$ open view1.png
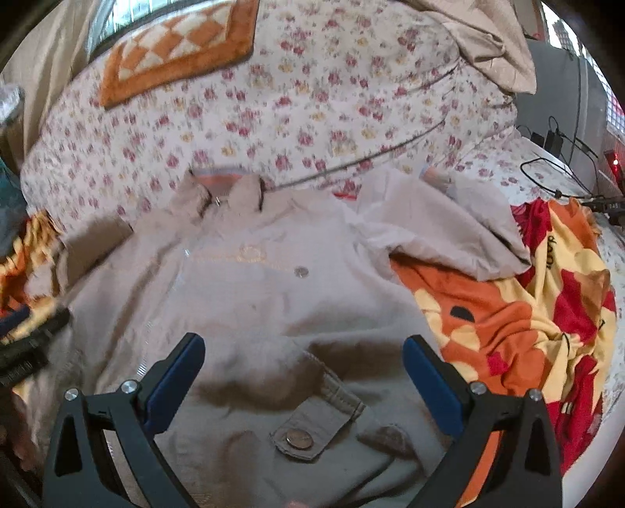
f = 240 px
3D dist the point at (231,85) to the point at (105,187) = 36.3 cm
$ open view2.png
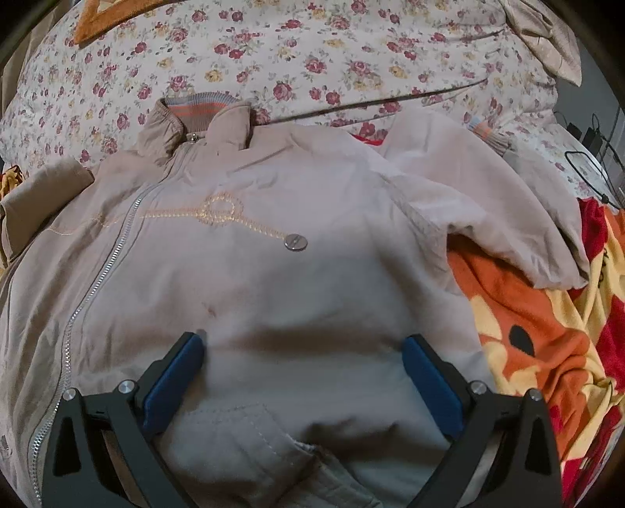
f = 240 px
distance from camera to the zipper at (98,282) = 12.1 cm
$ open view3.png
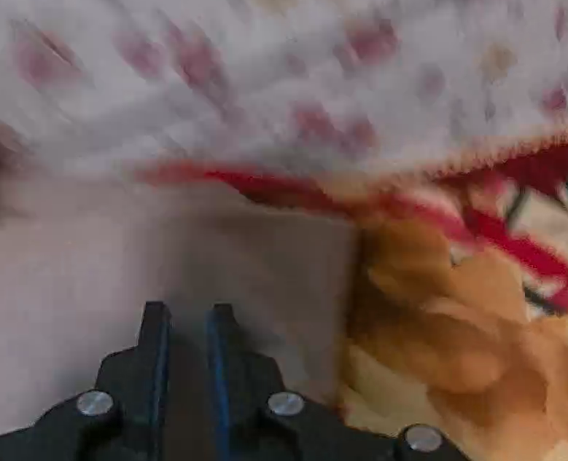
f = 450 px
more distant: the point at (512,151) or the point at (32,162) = the point at (512,151)
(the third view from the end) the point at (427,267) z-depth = 22.8 cm
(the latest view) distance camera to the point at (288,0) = 16.9 cm
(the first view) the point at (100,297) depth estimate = 21.7 cm
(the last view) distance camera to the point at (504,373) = 12.6 cm
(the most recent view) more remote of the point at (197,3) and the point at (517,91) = the point at (517,91)
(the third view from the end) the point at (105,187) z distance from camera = 39.0 cm
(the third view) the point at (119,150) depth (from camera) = 17.8 cm
